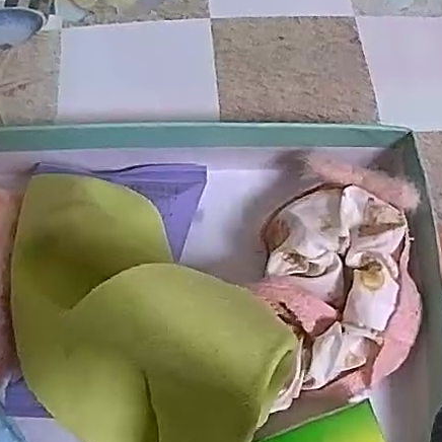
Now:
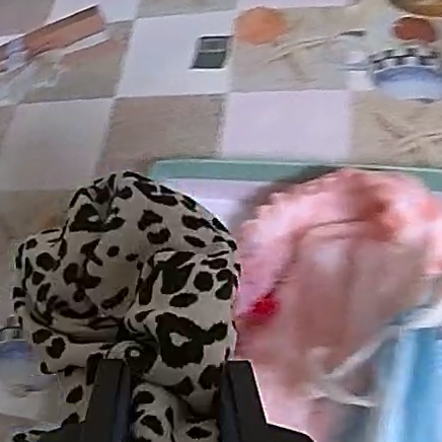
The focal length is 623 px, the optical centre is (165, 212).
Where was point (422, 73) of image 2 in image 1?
[7, 16]
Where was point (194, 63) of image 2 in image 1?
out of view
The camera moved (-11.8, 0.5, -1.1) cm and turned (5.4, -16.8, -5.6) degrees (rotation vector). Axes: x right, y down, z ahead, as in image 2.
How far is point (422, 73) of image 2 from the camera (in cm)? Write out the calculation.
Match in image 1: (7, 16)
Lens distortion: too large to triangulate
Estimated depth ≈ 30.3 cm
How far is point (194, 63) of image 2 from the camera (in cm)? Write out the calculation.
Match in image 1: out of view, so can't triangulate
Estimated depth ≈ 35.1 cm
